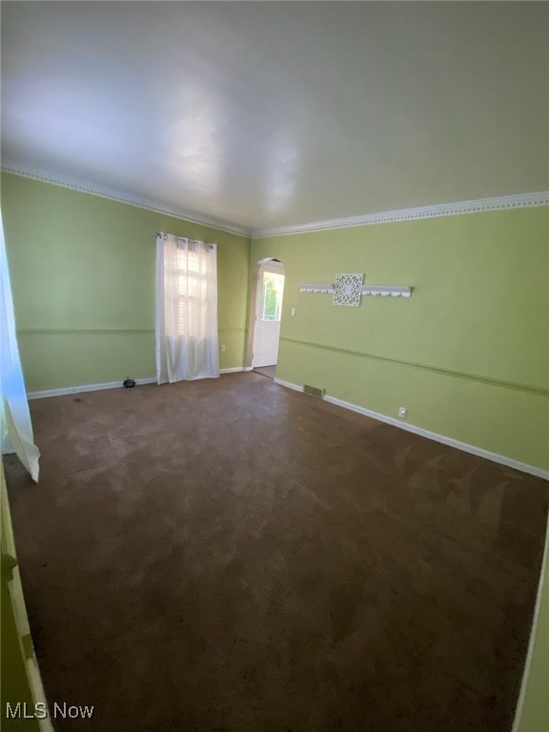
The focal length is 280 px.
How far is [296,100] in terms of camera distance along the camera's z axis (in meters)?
1.57

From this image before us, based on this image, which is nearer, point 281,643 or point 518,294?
point 281,643

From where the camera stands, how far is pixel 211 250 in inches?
173

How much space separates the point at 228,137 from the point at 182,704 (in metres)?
2.98

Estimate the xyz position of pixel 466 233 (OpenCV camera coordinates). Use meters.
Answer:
(1.91, -1.32, 2.81)

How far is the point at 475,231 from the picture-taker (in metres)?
2.77

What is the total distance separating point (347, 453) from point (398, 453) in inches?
21.5

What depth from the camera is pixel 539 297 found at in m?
2.48

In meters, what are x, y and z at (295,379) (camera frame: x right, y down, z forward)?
(0.35, 0.23, 4.61)

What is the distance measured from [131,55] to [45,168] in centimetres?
243

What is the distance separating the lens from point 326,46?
4.02ft

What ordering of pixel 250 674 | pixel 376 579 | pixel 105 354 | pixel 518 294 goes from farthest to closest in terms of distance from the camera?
pixel 105 354
pixel 518 294
pixel 376 579
pixel 250 674

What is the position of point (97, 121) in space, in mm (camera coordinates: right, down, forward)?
(-1234, -1706, 1977)

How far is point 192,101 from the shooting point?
65.3 inches

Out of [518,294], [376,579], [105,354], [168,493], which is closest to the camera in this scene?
[376,579]

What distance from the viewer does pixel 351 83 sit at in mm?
1419

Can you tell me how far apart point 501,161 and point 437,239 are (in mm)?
1006

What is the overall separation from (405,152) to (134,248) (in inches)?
130

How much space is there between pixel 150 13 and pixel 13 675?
2.20 m

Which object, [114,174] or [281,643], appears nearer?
[281,643]

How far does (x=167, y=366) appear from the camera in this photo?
14.2ft

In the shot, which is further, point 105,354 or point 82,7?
point 105,354

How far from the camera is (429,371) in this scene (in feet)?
10.4
